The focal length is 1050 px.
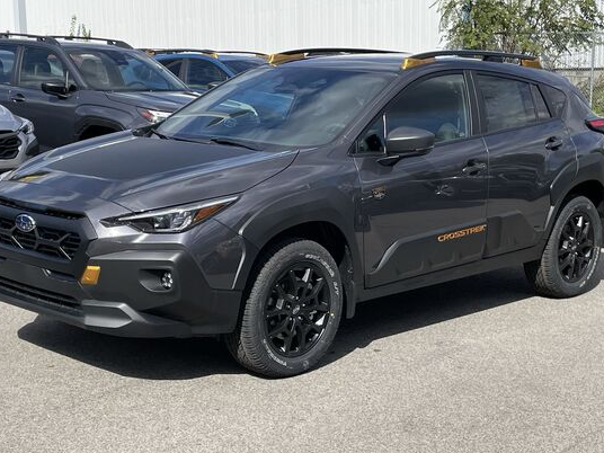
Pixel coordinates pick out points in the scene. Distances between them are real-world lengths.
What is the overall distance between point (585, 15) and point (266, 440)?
2291 cm

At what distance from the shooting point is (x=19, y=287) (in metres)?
5.52

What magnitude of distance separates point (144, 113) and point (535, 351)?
6079 mm

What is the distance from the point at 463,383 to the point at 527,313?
1.71 meters

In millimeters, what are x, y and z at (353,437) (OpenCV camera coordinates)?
(230, 949, 4705)

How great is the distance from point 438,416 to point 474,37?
68.6ft

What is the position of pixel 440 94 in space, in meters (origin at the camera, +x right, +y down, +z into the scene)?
(0.86, -0.82, 6.49)

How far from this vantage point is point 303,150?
225 inches

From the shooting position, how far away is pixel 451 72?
21.7ft

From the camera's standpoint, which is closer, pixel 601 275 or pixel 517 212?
pixel 517 212

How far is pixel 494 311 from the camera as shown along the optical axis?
711 centimetres

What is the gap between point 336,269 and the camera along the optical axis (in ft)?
18.5

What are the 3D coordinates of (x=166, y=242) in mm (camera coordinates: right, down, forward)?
(-652, 78, 5026)

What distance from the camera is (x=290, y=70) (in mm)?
6725

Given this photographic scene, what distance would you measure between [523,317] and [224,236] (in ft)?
8.74

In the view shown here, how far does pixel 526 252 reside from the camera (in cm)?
706

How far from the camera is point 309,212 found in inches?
216

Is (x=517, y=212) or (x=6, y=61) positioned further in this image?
(x=6, y=61)

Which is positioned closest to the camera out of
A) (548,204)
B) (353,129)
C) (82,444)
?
(82,444)

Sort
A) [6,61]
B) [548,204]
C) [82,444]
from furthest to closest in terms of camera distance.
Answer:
[6,61] > [548,204] > [82,444]

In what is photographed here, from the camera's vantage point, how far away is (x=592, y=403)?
5.24 m

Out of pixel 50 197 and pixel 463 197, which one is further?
pixel 463 197

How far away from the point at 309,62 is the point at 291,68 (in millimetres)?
126
